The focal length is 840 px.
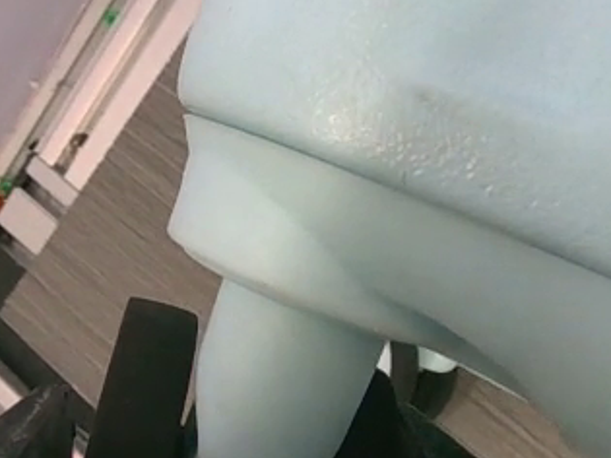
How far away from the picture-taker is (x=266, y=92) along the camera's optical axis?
9.4 cm

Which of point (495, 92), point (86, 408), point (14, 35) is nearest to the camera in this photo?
point (495, 92)

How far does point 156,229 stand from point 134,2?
0.365 feet

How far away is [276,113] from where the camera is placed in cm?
9.4

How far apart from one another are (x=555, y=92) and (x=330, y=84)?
23 millimetres

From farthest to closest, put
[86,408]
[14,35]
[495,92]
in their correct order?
1. [14,35]
2. [86,408]
3. [495,92]

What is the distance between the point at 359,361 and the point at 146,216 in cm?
27.1

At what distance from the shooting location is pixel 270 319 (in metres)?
0.109

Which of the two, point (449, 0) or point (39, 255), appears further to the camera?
point (39, 255)

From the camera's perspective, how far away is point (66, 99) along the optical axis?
0.407 metres

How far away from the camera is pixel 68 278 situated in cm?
38.2

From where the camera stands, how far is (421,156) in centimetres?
9.2

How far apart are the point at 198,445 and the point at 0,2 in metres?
0.329

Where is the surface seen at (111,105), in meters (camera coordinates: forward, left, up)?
(0.400, 0.093, 0.058)

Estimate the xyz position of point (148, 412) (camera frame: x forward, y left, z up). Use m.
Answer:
(0.119, 0.023, -0.027)

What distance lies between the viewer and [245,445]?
0.114 meters

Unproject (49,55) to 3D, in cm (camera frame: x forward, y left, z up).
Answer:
(44.2, 13.6, 9.1)

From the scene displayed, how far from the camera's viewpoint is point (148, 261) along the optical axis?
0.371 metres

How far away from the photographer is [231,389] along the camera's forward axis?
11.3 cm

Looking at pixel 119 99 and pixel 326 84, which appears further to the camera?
pixel 119 99

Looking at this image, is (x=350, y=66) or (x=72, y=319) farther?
(x=72, y=319)

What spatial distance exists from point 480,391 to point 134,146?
182 mm
